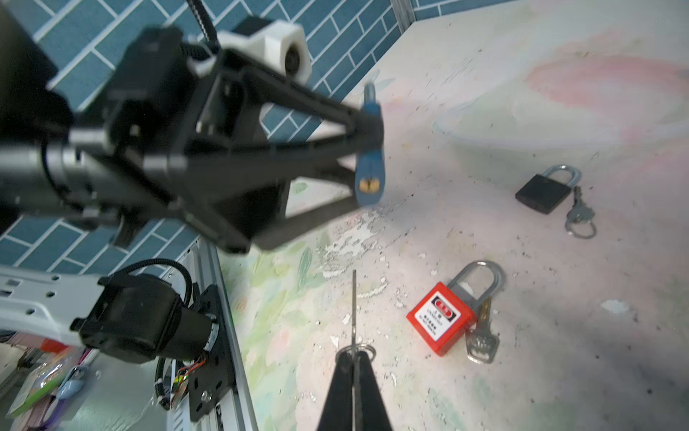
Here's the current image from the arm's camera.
The distance between the lens and the key located at (482, 342) is 201 mm.
The span of the black padlock located at (544, 192) from edge to edge is 31 mm.
The direct distance between the key located at (482, 342) and the red padlock located at (441, 318) works out to 35 mm.
Based on the photo, the length of the black padlock located at (544, 192) is estimated at 58 mm.
Taking its longest dimension, the red padlock located at (441, 318) measures about 95 mm.
